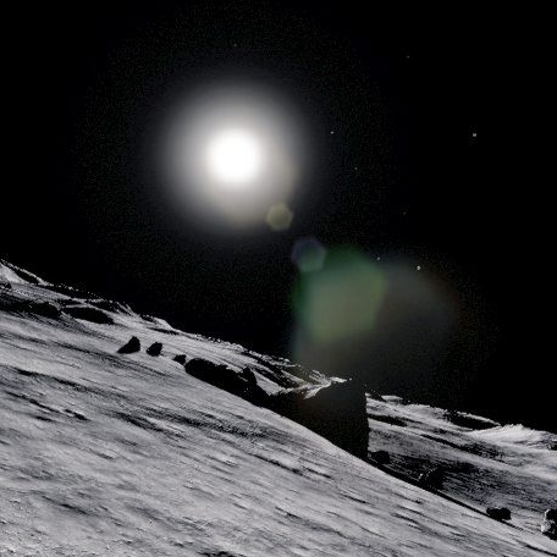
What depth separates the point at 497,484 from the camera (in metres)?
66.3

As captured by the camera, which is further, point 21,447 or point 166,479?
point 166,479

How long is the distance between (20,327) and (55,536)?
33.0 metres

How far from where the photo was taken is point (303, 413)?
41565 millimetres

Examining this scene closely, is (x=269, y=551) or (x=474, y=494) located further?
(x=474, y=494)

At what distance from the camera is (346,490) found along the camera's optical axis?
56.9 ft

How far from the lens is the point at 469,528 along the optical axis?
57.5ft

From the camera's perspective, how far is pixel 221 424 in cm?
2274

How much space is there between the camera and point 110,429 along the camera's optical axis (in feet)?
50.0

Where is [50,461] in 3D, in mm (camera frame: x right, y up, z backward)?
(-5753, -4539, -10780)

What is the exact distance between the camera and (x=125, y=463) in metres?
12.3

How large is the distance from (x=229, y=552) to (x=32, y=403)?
10.1 meters

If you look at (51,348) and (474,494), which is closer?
(51,348)

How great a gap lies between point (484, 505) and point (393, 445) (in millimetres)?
18915

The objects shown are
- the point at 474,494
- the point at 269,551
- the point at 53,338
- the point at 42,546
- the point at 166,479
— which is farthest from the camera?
the point at 474,494

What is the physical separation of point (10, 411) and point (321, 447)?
61.2ft

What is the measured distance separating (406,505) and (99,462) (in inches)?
518

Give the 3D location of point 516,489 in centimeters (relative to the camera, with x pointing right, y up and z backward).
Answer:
(3827, -3324, -6575)

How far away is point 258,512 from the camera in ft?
39.2

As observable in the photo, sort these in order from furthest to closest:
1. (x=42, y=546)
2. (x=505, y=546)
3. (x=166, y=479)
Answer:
(x=505, y=546), (x=166, y=479), (x=42, y=546)

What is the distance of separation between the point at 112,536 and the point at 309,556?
4707 mm

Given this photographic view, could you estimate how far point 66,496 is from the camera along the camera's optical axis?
30.3 feet

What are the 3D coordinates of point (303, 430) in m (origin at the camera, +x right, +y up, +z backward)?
(2.12, -11.97, -33.08)
